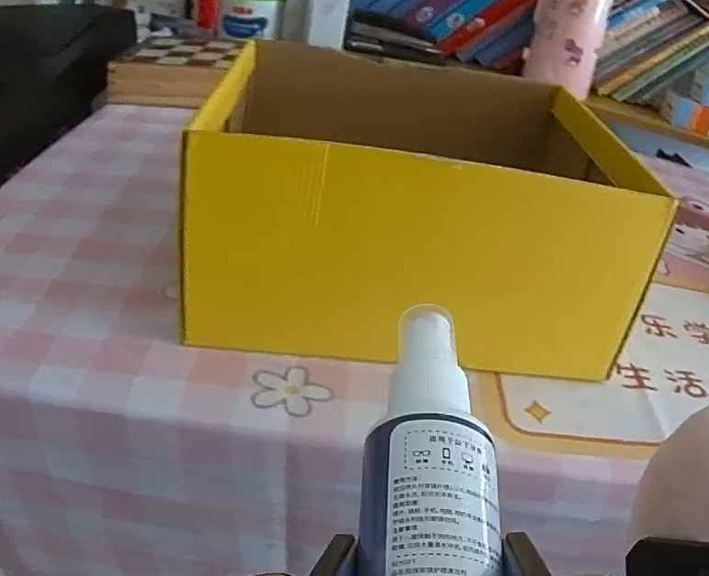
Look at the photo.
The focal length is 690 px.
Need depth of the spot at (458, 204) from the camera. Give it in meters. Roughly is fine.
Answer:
Close to 0.31 meters.
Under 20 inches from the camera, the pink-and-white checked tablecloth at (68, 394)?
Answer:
Yes.
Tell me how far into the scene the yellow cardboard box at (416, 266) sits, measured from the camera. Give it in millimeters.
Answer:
It's 329 millimeters away.
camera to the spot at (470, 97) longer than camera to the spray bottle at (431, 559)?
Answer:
Yes.
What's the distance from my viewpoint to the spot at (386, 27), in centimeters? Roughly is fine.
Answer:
That's 83 centimeters.
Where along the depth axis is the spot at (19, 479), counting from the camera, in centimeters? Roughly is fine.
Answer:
It's 33 centimeters away.
